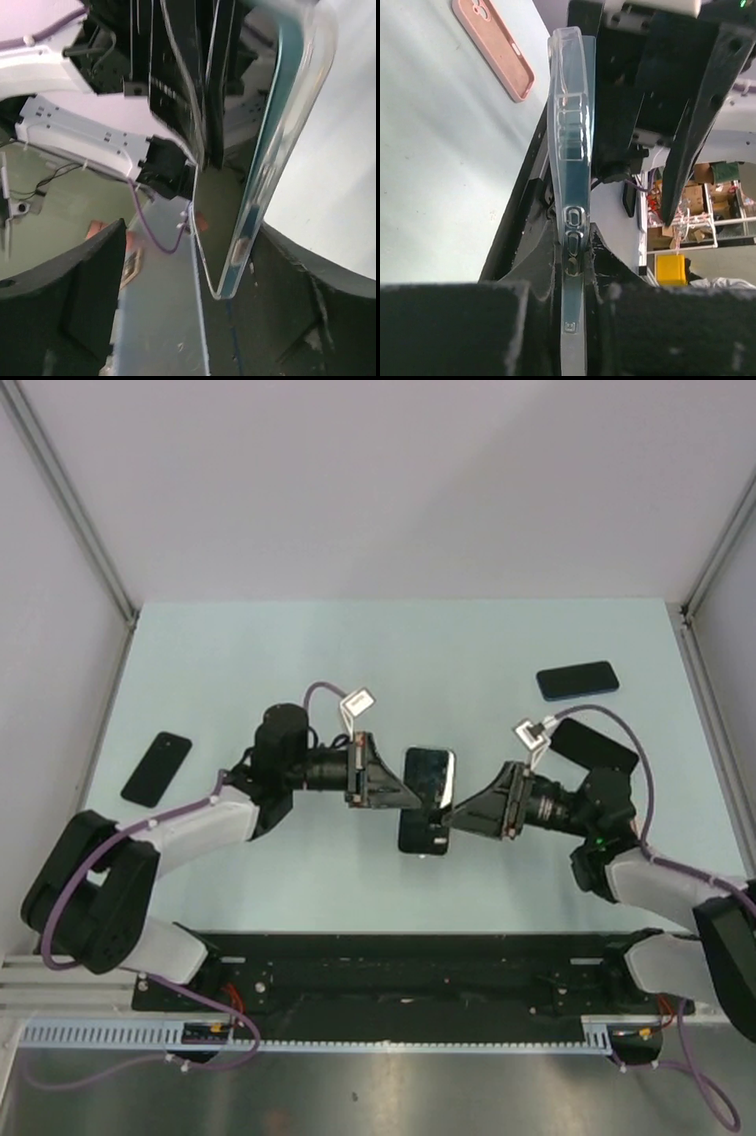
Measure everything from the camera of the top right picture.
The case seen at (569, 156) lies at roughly 10.3 centimetres from the camera.
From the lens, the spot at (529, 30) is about 53.2 centimetres away.
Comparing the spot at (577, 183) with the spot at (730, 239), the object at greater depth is the spot at (730, 239).
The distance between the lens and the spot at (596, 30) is 18.6 centimetres.
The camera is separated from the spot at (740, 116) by 34.6 centimetres.
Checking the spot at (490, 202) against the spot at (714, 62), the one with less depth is the spot at (714, 62).
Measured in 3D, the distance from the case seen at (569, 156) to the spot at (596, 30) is 12.0 centimetres.
